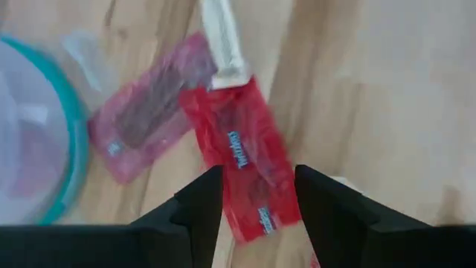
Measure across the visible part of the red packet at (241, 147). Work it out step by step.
Real size ~ 10.1 cm
Endpoints: (218, 90), (275, 230)
Size in the image = sqrt((275 - 218)**2 + (230 - 90)**2) = 151 px
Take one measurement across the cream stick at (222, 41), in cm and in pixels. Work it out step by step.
Real size ~ 2.1 cm
Endpoints: (209, 44), (240, 39)
Size in the image = sqrt((240 - 209)**2 + (44 - 39)**2) = 31 px
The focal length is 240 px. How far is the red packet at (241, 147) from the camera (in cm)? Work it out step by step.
Depth = focal length * real size / size in the image = 240 * 10.1 / 151 = 16.1 cm
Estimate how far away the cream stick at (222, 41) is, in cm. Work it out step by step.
Depth = focal length * real size / size in the image = 240 * 2.1 / 31 = 16.3 cm
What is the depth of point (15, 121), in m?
0.168
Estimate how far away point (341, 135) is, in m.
0.161
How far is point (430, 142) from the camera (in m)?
0.158
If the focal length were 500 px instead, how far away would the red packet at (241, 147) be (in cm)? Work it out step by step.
Depth = focal length * real size / size in the image = 500 * 10.1 / 151 = 33.4 cm
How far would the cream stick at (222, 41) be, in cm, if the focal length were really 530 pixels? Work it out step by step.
Depth = focal length * real size / size in the image = 530 * 2.1 / 31 = 35.9 cm
